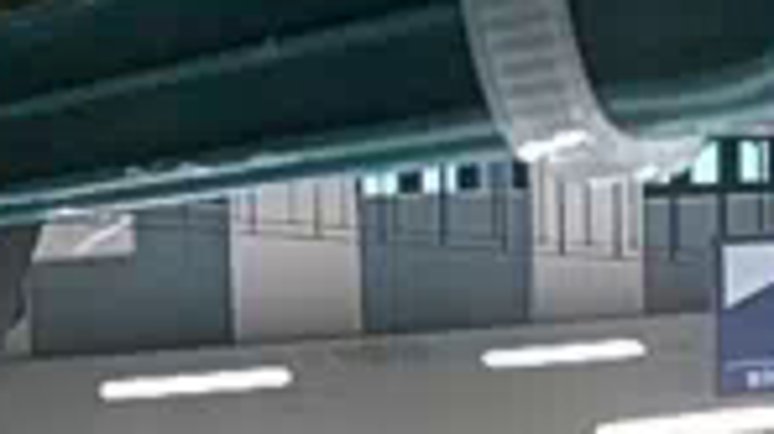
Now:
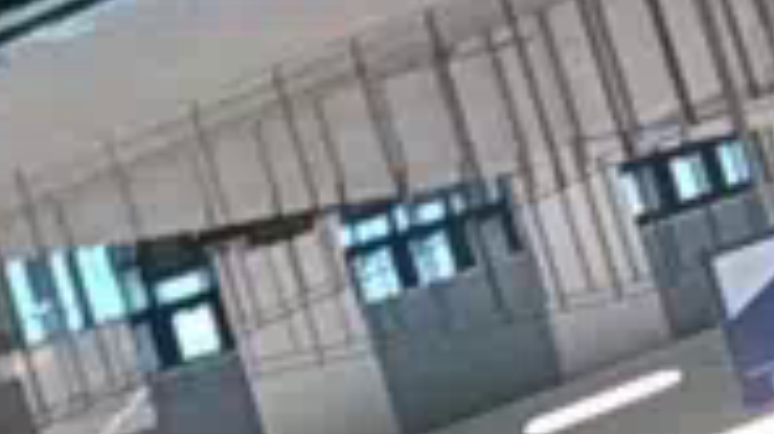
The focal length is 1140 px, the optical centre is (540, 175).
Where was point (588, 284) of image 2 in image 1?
[586, 237]
